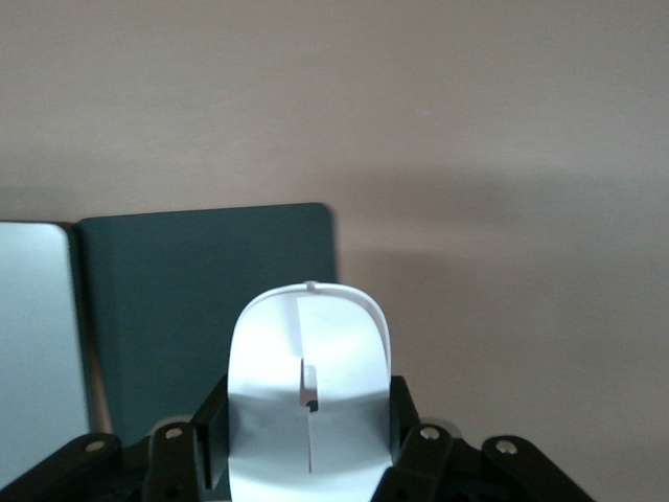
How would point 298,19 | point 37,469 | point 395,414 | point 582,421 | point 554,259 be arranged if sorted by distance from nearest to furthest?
point 37,469, point 395,414, point 298,19, point 554,259, point 582,421

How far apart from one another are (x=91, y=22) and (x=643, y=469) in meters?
0.465

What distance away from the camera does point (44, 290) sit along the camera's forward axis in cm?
24.1

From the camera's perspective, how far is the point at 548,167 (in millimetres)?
249

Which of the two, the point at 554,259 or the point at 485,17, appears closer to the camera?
the point at 485,17

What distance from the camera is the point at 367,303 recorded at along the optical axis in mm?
137

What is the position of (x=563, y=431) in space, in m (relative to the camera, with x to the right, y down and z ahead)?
(0.160, 0.125, 0.285)

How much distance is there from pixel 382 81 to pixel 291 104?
5.5 cm

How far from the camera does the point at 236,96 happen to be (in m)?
0.237

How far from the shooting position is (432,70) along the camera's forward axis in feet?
0.776

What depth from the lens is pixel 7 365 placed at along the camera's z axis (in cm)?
25.1

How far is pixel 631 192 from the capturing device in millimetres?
253

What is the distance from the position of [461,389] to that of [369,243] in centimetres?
12.0

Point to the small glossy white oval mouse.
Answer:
(310, 409)

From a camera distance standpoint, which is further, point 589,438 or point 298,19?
point 589,438

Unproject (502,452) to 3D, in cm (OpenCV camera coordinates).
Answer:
(4.3, 5.1, 10.4)

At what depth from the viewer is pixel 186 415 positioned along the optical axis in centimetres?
27.3

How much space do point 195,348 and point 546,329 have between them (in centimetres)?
23.2
